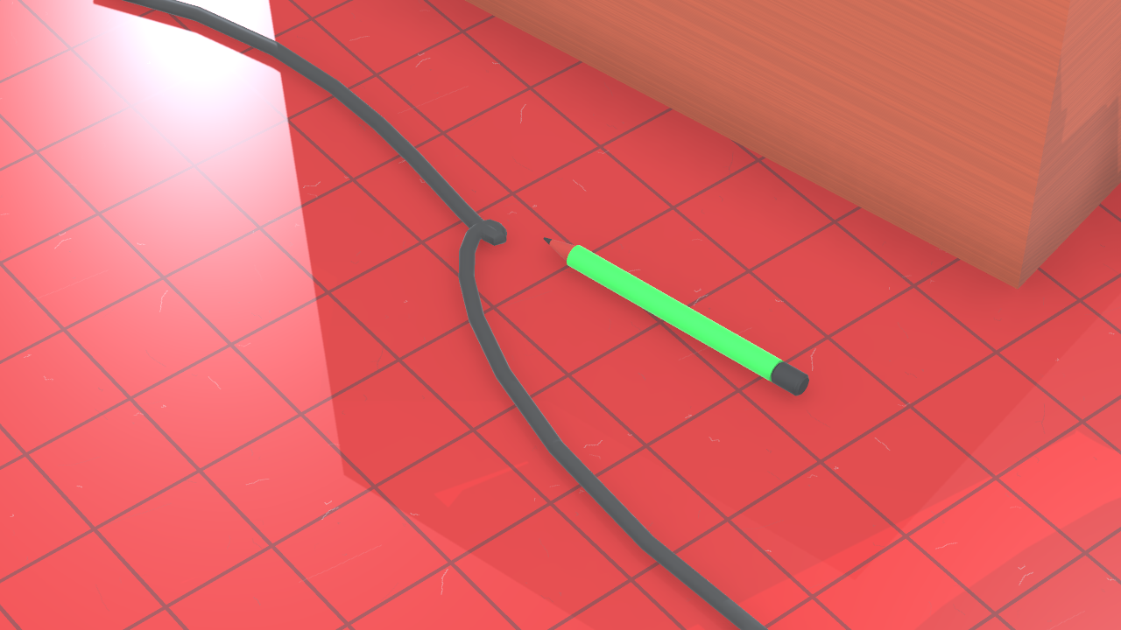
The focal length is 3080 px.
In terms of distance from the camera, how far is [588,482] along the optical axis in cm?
111.9

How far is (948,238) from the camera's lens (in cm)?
121.1

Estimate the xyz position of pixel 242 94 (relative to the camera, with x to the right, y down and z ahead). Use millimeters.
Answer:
(-132, -91, 1272)

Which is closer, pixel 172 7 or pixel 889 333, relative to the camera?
pixel 889 333

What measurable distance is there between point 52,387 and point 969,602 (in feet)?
1.15

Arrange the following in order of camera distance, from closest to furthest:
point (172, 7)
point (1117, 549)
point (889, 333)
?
point (1117, 549) → point (889, 333) → point (172, 7)

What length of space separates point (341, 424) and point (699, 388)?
136 mm

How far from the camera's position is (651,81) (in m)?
1.27

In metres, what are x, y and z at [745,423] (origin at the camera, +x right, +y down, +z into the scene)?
(0.069, 0.040, 1.149)

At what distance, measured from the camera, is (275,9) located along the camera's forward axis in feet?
4.30

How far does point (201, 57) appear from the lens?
128.8 cm

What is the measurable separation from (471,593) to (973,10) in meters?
0.28

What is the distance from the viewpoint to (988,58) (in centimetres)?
114.0

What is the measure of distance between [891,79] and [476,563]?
0.824ft

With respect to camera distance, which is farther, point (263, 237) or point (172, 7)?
point (172, 7)

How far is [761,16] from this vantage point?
1205 millimetres

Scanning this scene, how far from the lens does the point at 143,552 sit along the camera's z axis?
1.10 m
